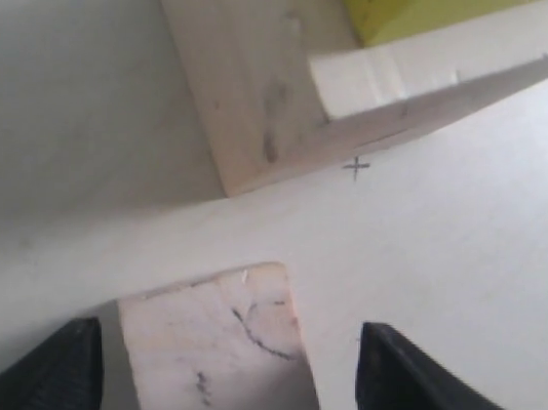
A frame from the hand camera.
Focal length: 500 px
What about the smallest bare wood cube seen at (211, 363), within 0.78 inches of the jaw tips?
yes
